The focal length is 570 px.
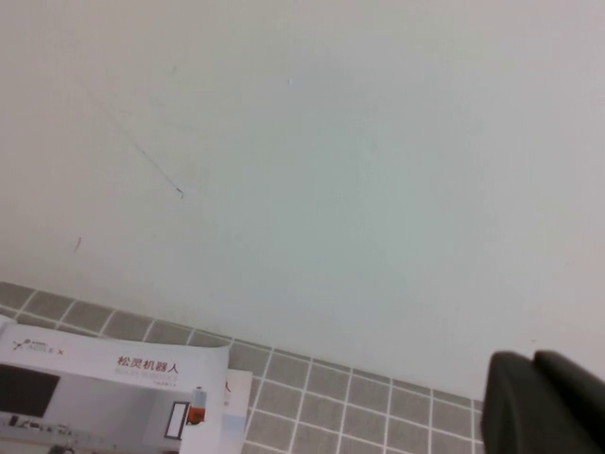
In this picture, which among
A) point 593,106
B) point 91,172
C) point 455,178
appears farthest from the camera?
point 91,172

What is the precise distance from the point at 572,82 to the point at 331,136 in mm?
190

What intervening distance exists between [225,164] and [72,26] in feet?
0.56

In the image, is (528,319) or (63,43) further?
(528,319)

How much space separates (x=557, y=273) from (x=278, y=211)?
0.889 feet

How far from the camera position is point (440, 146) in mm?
485

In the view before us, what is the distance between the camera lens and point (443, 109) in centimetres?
46.3

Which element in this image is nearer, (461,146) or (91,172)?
(461,146)

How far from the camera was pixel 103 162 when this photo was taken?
1.843 feet

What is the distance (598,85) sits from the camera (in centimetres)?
43.1

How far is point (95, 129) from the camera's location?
540mm

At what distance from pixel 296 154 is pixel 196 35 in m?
0.13

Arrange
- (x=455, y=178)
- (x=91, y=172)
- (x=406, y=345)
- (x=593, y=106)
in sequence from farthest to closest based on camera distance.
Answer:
(x=406, y=345), (x=91, y=172), (x=455, y=178), (x=593, y=106)

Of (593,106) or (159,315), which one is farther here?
(159,315)

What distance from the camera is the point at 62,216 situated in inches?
24.19

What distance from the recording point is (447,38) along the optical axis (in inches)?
16.83

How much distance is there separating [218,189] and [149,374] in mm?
217

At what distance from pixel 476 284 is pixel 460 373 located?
0.14 metres

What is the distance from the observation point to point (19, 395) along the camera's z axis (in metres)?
0.56

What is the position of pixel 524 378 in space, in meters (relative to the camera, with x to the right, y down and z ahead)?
(0.039, 0.024, 0.101)

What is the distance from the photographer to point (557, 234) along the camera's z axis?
0.52m

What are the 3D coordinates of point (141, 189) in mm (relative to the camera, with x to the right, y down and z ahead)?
(-159, -51, 574)

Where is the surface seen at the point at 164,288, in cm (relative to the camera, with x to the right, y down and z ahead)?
(-15.6, 5.4, 65.4)
